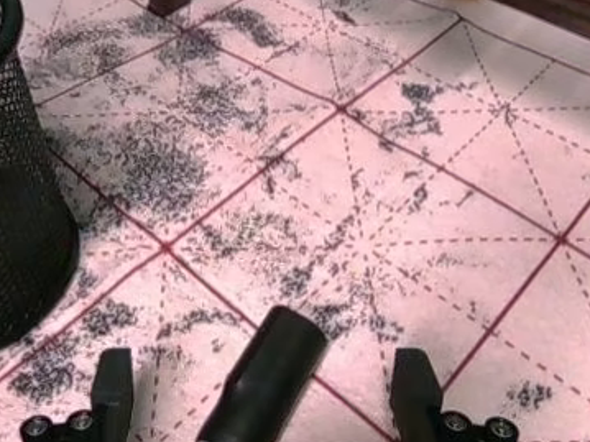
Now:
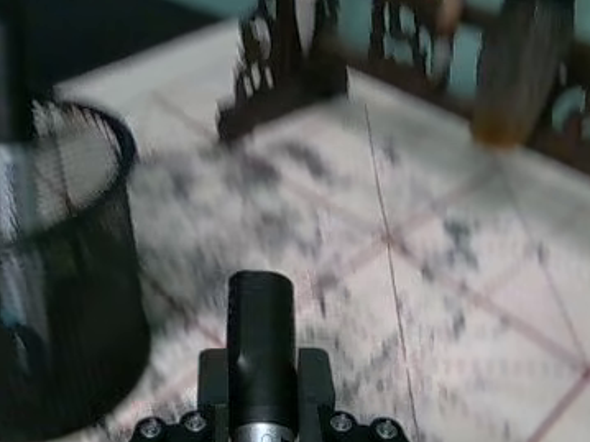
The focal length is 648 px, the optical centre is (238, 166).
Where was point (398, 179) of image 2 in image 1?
[351, 43]
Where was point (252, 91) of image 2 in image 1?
out of view
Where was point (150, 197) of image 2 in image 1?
[72, 79]
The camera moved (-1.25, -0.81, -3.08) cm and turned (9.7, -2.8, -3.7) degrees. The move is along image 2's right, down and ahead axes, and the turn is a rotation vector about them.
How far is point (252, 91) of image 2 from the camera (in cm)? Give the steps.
Match in image 1: out of view, so can't triangulate
Estimated depth ≈ 32.7 cm
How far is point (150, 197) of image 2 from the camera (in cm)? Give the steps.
Match in image 1: (72, 79)
Lens distortion: small
Without the rotation = (72, 79) rotated by (-9.7, 2.8, 3.7) degrees = (109, 180)
Shift in x = 109 - 150 = -41 px
Pixels from centre = 109 - 238 = -129 px
Depth = (focal length * move right - pixels from centre * move ahead) / shift = (648 * (-1.25) - (-129) * (-3.08)) / (-41) = (-810 - 397.32) / (-41) = -1207.32 / (-41) = 29.4 cm
